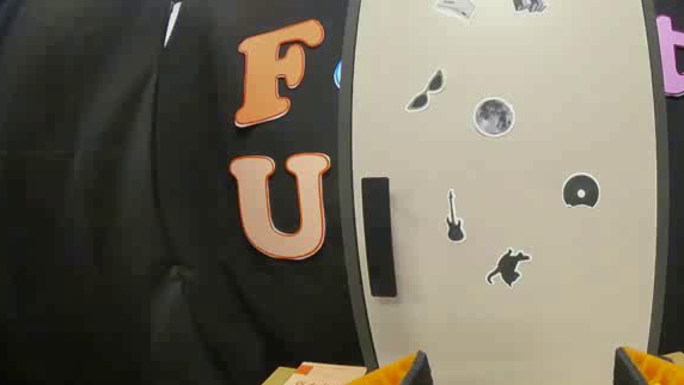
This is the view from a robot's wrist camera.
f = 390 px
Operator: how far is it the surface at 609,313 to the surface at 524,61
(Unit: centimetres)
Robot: Around 36.8 centimeters
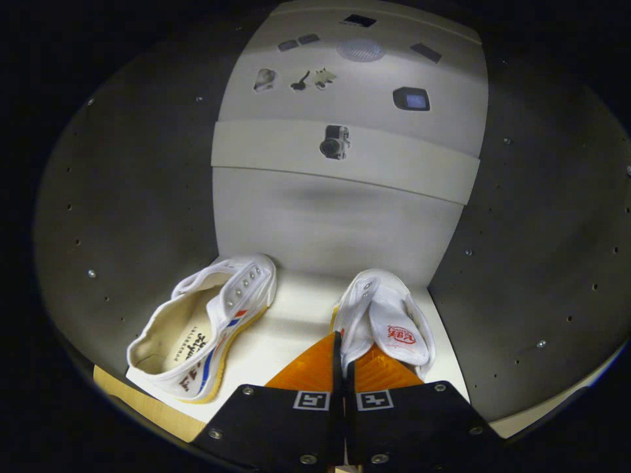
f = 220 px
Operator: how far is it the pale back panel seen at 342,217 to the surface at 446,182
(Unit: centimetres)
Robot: Around 14.9 centimeters
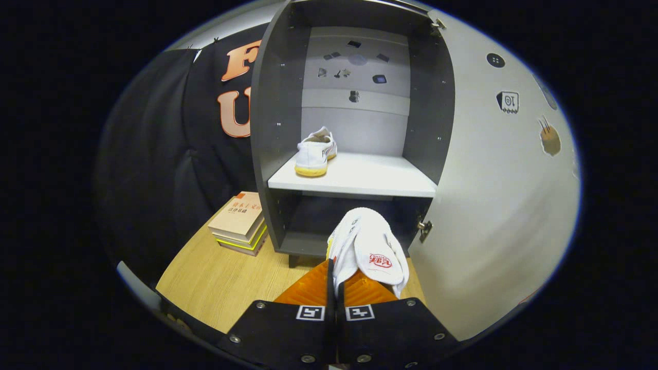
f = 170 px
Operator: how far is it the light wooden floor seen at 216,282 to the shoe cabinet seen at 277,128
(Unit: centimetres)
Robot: Around 54.4 centimeters
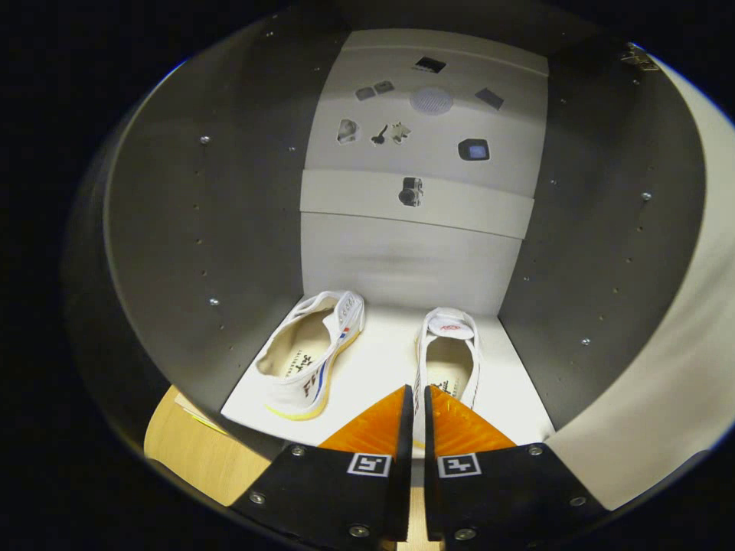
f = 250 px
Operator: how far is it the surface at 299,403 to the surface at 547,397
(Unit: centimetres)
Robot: Around 26.9 centimeters
